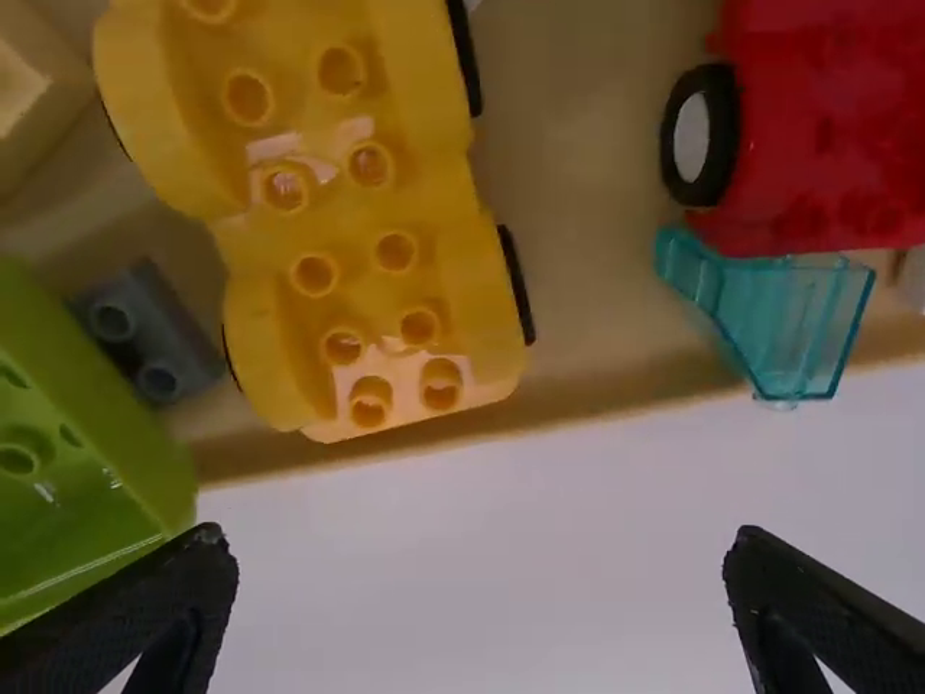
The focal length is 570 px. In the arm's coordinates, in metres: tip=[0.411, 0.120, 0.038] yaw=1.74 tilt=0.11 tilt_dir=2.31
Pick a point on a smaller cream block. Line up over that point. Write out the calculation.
Smaller cream block: at (46, 83)
Spot straight below the gripper: (456, 404)
Gap right in the image ≈ -0.072 m
Gap up in the image ≈ 0.075 m
Image right, in the arm's axes = (cos(yaw), sin(yaw)) = (cos(1.74), sin(1.74)) = (-0.168, 0.986)
Image up, in the arm's axes = (-sin(yaw), cos(yaw)) = (-0.986, -0.168)
Move = gap right × image right + gap up × image up = -0.072 × (-0.168, 0.986) + 0.075 × (-0.986, -0.168) = (-0.062, -0.084) m
New position = tip + move = (0.411, 0.120) + (-0.062, -0.084) = (0.349, 0.036) m
Length of the move = √((-0.062)² + (-0.084)²) = 0.104 m
Lined up already (within 0.02 m)? 0.104 ≥ 0.02, so no
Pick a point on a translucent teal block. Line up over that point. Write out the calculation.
Translucent teal block: at (782, 314)
Spot straight below the gripper: (456, 404)
Gap right in the image ≈ 0.067 m
Gap up in the image ≈ 0.030 m
Image right, in the arm's axes = (cos(yaw), sin(yaw)) = (cos(1.74), sin(1.74)) = (-0.168, 0.986)
Image up, in the arm's axes = (-sin(yaw), cos(yaw)) = (-0.986, -0.168)
Move = gap right × image right + gap up × image up = 0.067 × (-0.168, 0.986) + 0.030 × (-0.986, -0.168) = (-0.041, 0.061) m
New position = tip + move = (0.411, 0.120) + (-0.041, 0.061) = (0.370, 0.181) m
Length of the move = √((-0.041)² + 0.061²) = 0.073 m
Lined up already (within 0.02 m)? 0.073 ≥ 0.02, so no
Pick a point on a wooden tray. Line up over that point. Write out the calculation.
Wooden tray: at (580, 73)
Spot straight below the gripper: (456, 404)
Gap right in the image ≈ 0.028 m
Gap up in the image ≈ 0.077 m
Image right, in the arm's axes = (cos(yaw), sin(yaw)) = (cos(1.74), sin(1.74)) = (-0.168, 0.986)
Image up, in the arm's axes = (-sin(yaw), cos(yaw)) = (-0.986, -0.168)
Move = gap right × image right + gap up × image up = 0.028 × (-0.168, 0.986) + 0.077 × (-0.986, -0.168) = (-0.081, 0.015) m
New position = tip + move = (0.411, 0.120) + (-0.081, 0.015) = (0.330, 0.135) m
Length of the move = √((-0.081)² + 0.015²) = 0.082 m
Lined up already (within 0.02 m)? 0.082 ≥ 0.02, so no
